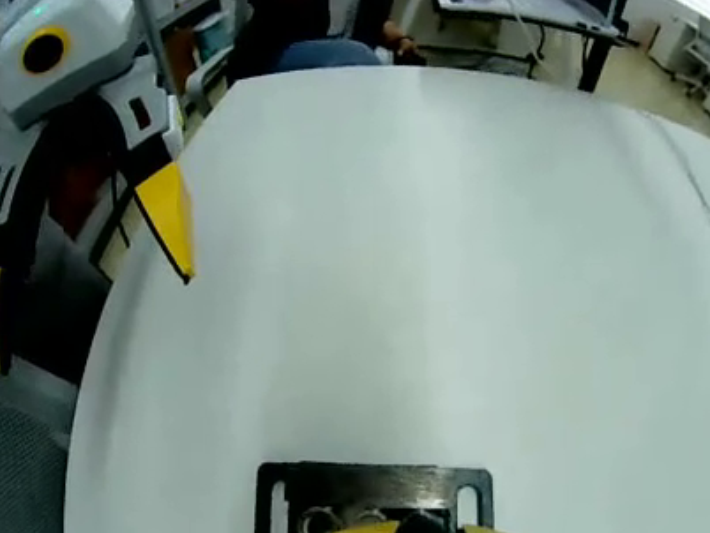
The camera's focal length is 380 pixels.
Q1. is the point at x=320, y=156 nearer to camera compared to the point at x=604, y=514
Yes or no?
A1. no

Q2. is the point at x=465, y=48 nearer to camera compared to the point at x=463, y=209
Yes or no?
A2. no

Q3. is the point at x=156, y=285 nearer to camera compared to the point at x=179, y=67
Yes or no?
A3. yes

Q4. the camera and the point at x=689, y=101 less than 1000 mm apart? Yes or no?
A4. no

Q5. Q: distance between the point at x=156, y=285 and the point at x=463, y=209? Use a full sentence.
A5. The estimated distance from the point at x=463, y=209 to the point at x=156, y=285 is 262 mm.

